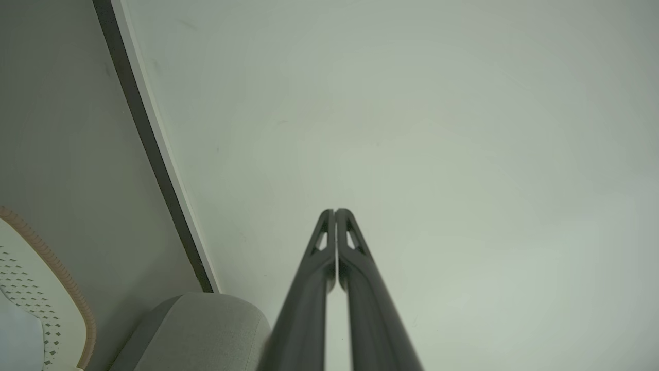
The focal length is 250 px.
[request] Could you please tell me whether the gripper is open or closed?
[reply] Closed, or very nearly so
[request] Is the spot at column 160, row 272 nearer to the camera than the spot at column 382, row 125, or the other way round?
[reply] The spot at column 382, row 125
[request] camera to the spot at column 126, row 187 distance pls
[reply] Roughly 59.5 centimeters
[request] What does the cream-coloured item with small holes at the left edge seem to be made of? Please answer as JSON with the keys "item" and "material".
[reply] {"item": "cream-coloured item with small holes", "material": "possibly plastic or fabric, hard to be sure"}
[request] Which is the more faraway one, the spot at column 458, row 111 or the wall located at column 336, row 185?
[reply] The wall located at column 336, row 185
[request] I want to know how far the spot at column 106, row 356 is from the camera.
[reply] Roughly 53.3 centimeters
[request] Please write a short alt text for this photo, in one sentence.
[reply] A grey robot gripper points toward a plain pale surface, with a rounded grey object and a perforated cream-coloured item at the lower left.
